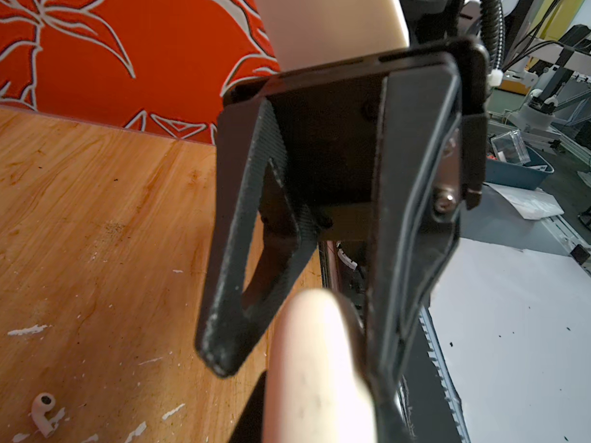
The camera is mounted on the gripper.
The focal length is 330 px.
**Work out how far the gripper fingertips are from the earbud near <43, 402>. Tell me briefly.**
Approximately 290 mm.

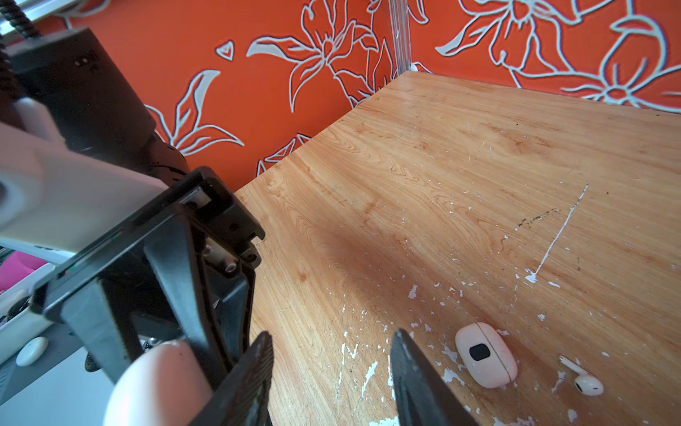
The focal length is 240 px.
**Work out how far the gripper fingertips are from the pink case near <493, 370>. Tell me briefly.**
Approximately 233 mm.

